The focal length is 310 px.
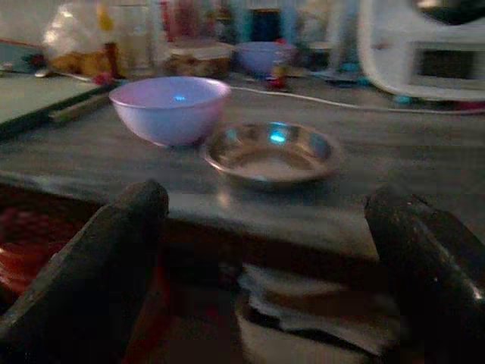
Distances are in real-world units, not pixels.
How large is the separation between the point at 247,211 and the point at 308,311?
496 millimetres

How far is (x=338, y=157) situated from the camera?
0.273 meters

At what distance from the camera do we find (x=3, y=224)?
600 millimetres

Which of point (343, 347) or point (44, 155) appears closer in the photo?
point (44, 155)

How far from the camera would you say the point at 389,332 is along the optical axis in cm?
63.0

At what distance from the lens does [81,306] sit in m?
0.056

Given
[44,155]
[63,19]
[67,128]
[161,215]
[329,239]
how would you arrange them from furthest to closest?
[63,19] > [67,128] > [44,155] > [329,239] > [161,215]

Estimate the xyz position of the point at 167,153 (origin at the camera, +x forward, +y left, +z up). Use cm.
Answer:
(35.5, 8.6, 3.0)

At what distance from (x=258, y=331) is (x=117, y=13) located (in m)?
0.747

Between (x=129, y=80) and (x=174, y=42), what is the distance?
0.413 ft

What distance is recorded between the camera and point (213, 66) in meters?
0.627

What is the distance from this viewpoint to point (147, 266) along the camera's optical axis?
8.1cm

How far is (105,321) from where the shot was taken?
0.062m

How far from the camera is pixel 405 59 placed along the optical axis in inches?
20.22

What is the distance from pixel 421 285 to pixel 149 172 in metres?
0.285

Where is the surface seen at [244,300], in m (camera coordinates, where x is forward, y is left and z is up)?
(0.732, -0.004, -0.292)

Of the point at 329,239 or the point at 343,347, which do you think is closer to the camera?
the point at 329,239
